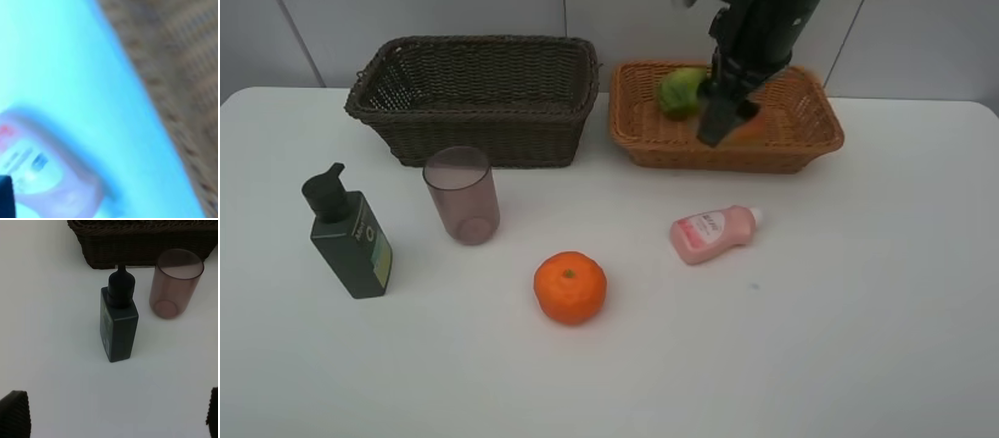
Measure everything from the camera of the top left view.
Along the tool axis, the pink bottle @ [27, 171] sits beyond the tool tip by 0.099 m.
